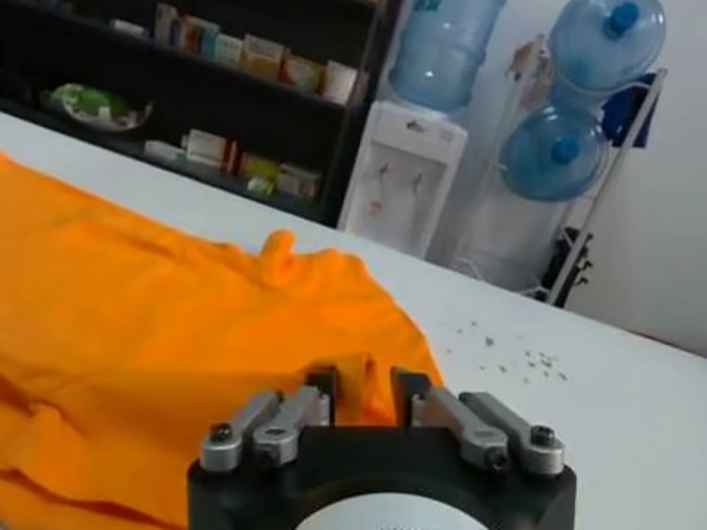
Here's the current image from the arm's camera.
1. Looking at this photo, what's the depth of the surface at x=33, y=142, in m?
0.580 m
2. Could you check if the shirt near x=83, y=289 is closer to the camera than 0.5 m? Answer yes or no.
yes
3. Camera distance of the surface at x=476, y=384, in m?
0.387 m
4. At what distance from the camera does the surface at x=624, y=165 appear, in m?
1.699 m
